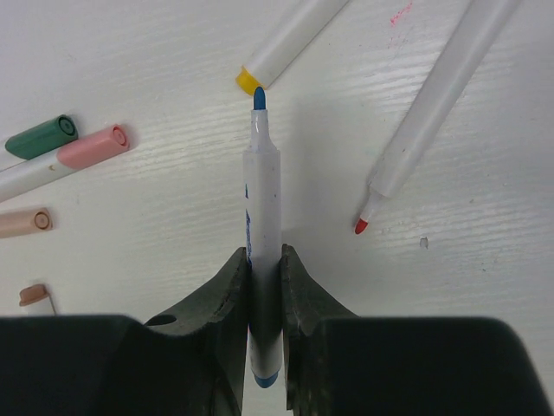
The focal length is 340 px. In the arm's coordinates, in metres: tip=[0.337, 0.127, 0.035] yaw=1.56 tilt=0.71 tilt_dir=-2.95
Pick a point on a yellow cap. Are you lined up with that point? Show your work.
Yellow cap: at (245, 80)
Spot straight below the gripper: (266, 254)
Gap right in the picture ≈ -0.007 m
Gap up in the picture ≈ 0.072 m
Picture right, in the arm's axes = (cos(yaw), sin(yaw)) = (cos(1.56), sin(1.56)) = (0.011, 1.000)
Picture up, in the arm's axes = (-sin(yaw), cos(yaw)) = (-1.000, 0.011)
Move = gap right · picture right + gap up · picture up = -0.007 · (0.011, 1.000) + 0.072 · (-1.000, 0.011) = (-0.072, -0.006) m
Target = tip + move = (0.337, 0.127) + (-0.072, -0.006) = (0.265, 0.121) m
Distance to move = √((-0.072)² + (-0.006)²) = 0.072 m
Lined up (within 0.02 m)? 0.072 ≥ 0.02, so no
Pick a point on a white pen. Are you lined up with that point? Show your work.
White pen: at (486, 17)
Spot straight below the gripper: (266, 254)
Gap right in the picture ≈ 0.082 m
Gap up in the picture ≈ 0.090 m
Picture right, in the arm's axes = (cos(yaw), sin(yaw)) = (cos(1.56), sin(1.56)) = (0.011, 1.000)
Picture up, in the arm's axes = (-sin(yaw), cos(yaw)) = (-1.000, 0.011)
Move = gap right · picture right + gap up · picture up = 0.082 · (0.011, 1.000) + 0.090 · (-1.000, 0.011) = (-0.089, 0.083) m
Target = tip + move = (0.337, 0.127) + (-0.089, 0.083) = (0.248, 0.210) m
Distance to move = √((-0.089)² + 0.083²) = 0.122 m
Lined up (within 0.02 m)? 0.122 ≥ 0.02, so no
